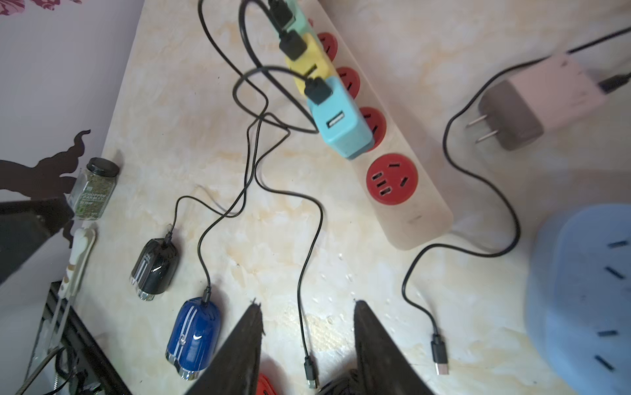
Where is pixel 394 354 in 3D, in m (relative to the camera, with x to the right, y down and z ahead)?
(0.026, 0.045, 0.065)

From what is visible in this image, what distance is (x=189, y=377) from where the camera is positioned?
236 mm

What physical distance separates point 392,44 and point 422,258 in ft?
0.612

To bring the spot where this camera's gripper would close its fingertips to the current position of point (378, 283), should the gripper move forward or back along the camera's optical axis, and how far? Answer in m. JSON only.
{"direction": "forward", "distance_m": 0.095}

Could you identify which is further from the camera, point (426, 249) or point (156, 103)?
point (156, 103)

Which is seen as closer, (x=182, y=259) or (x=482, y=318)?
(x=482, y=318)

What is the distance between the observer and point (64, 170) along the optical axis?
18.75 inches

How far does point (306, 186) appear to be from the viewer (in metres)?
0.235

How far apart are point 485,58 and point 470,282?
0.164m

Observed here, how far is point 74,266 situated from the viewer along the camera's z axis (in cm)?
41.3

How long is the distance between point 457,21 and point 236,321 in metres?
0.353

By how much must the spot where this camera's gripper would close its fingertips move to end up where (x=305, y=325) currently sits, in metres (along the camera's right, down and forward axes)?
(-0.002, 0.072, 0.120)

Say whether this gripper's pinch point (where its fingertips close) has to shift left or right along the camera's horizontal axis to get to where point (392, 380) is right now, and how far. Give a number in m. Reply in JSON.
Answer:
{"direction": "right", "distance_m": 0.022}

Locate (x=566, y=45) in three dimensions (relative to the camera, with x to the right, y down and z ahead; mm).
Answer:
(184, -95, 157)

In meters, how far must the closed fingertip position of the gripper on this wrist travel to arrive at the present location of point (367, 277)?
0.115

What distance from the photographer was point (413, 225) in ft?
0.522

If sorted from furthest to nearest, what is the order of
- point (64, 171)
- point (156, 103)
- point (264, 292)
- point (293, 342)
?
1. point (64, 171)
2. point (156, 103)
3. point (264, 292)
4. point (293, 342)

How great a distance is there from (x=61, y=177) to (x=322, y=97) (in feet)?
2.082

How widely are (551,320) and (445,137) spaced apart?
12.3 cm

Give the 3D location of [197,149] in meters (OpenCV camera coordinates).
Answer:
(-0.162, -0.055, 0.326)

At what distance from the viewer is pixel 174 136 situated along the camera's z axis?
1.174 ft

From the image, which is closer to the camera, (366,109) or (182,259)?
(366,109)

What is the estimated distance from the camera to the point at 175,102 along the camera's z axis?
1.210 feet

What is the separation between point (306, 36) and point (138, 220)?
38.2 centimetres

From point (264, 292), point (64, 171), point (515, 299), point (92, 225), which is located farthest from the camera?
point (64, 171)

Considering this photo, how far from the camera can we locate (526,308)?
0.483 feet

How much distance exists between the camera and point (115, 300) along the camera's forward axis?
371mm
